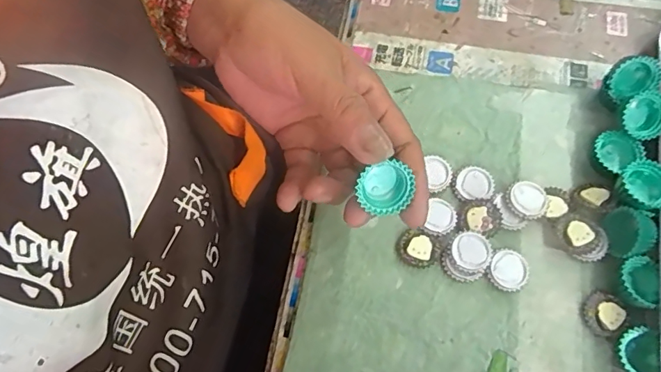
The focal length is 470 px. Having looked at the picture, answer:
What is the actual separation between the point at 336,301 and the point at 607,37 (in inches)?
11.64

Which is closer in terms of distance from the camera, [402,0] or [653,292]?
[653,292]

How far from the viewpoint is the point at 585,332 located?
0.978 ft

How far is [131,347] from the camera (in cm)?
28.2

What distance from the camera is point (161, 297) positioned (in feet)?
0.95

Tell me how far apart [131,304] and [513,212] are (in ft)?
0.81

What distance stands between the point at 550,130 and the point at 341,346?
0.22m

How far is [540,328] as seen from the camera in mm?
300

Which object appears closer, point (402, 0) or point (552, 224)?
point (552, 224)

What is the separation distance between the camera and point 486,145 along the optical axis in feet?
1.14

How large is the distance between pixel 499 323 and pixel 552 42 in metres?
0.23

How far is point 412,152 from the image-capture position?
27.3cm

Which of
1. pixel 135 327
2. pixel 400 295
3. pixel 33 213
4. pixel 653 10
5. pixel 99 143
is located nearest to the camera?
pixel 33 213

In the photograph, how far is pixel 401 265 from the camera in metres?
0.32

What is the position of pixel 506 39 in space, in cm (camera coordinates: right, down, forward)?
(14.0, -11.7, 37.8)

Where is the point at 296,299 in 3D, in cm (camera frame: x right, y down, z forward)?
(-2.3, 7.6, 31.8)

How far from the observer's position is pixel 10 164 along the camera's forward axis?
214 mm

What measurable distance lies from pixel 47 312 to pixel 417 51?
304 mm

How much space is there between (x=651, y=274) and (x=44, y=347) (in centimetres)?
34.1

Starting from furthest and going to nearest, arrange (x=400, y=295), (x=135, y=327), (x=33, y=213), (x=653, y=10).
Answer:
1. (x=653, y=10)
2. (x=400, y=295)
3. (x=135, y=327)
4. (x=33, y=213)

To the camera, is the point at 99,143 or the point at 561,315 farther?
the point at 561,315

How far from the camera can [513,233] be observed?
320 mm

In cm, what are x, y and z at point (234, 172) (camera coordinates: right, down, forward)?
(-7.9, -1.1, 39.0)
